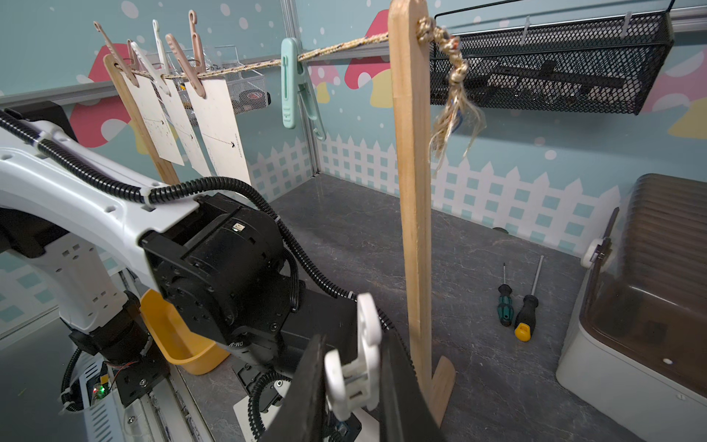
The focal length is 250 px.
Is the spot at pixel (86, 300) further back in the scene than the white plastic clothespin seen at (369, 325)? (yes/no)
yes
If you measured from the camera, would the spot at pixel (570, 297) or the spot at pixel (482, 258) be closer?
the spot at pixel (570, 297)
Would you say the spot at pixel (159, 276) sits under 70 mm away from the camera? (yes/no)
no
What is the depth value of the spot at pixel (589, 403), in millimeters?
363 mm
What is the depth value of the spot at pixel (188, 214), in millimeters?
183 mm
